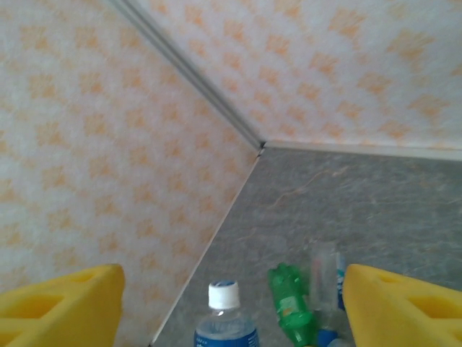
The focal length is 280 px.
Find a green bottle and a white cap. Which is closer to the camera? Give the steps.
Green bottle: pixel (287, 283), depth ~ 50.5 cm
White cap: pixel (224, 292), depth ~ 28.1 cm
Comparison: 28.1 < 50.5
Closer to the camera: white cap
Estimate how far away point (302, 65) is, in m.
0.545
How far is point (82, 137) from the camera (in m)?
0.625
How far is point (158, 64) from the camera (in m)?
0.708
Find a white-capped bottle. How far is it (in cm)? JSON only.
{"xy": [225, 328], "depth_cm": 26.8}
